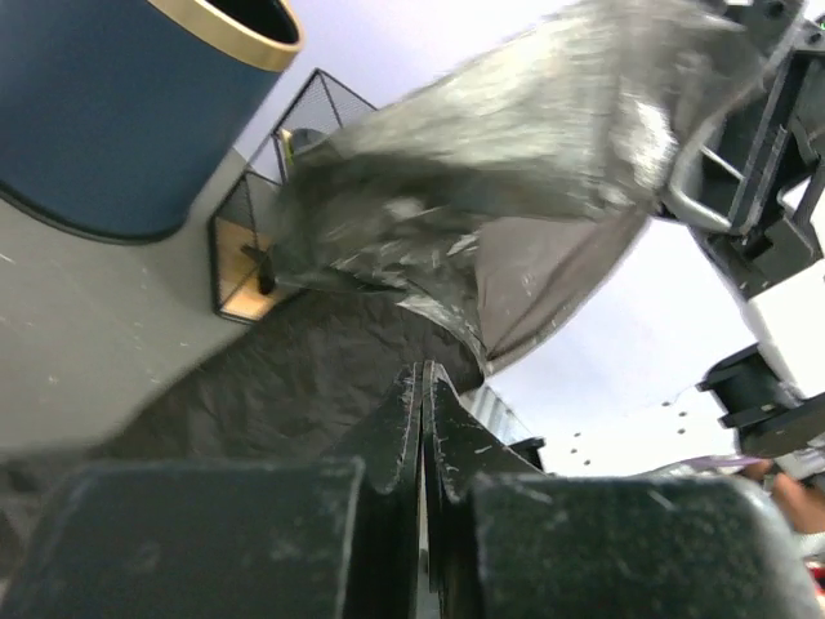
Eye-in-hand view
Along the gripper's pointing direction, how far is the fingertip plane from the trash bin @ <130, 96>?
About 325 mm along the axis.
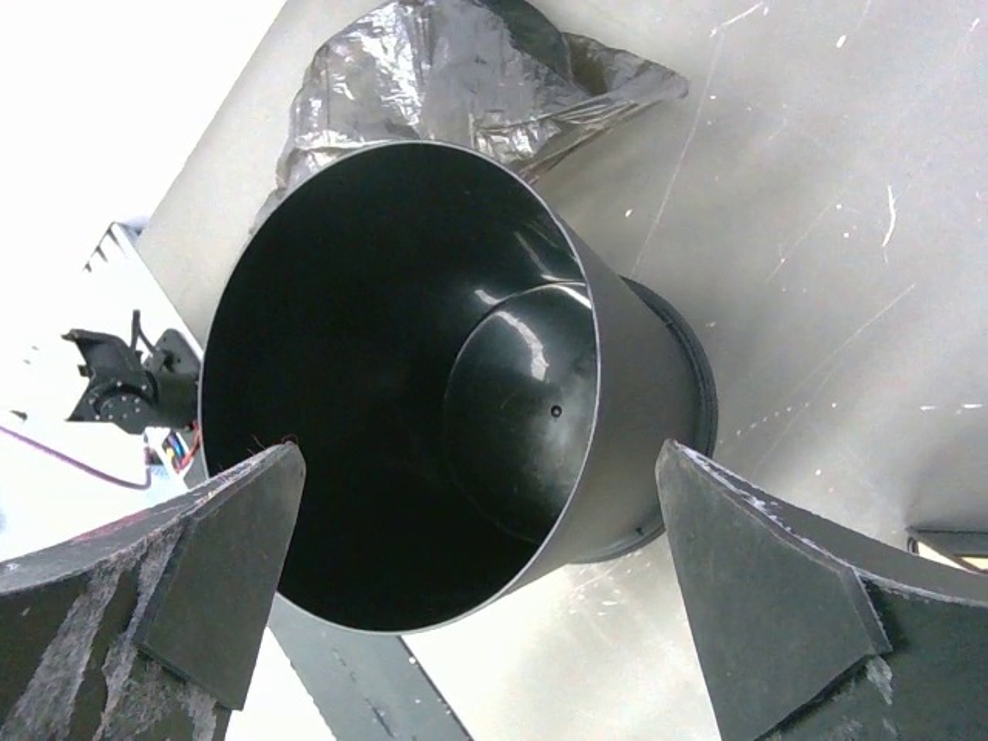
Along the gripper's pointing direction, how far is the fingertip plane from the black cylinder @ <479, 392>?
About 233 mm along the axis.
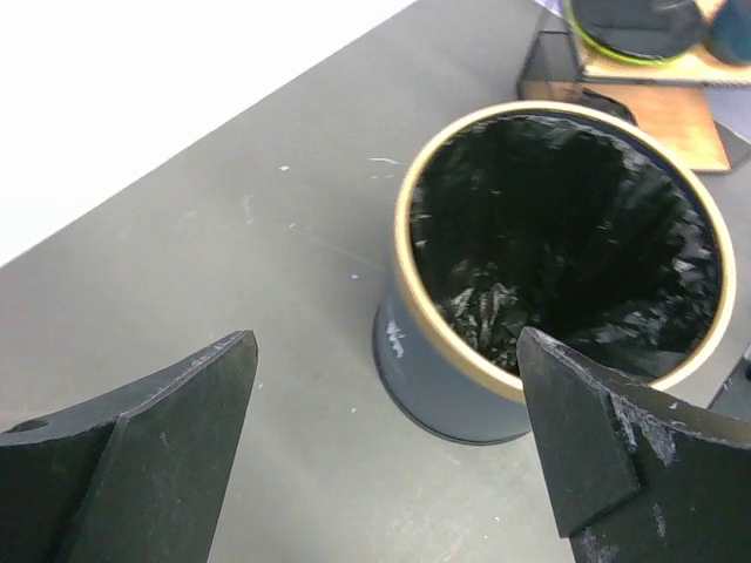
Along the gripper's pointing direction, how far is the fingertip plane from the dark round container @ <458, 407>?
About 86 mm along the axis.
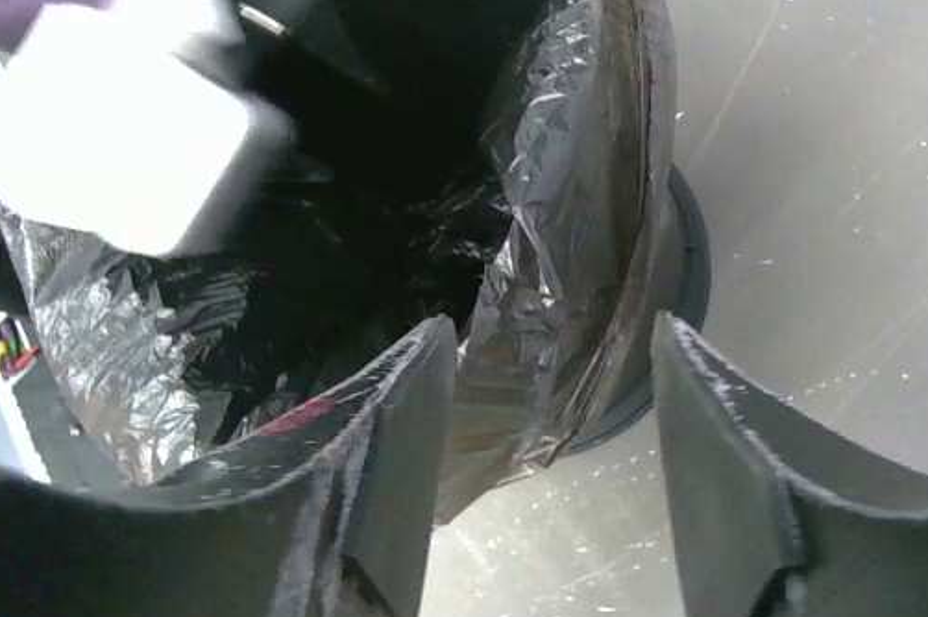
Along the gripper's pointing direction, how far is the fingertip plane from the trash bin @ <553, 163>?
About 56 mm along the axis.
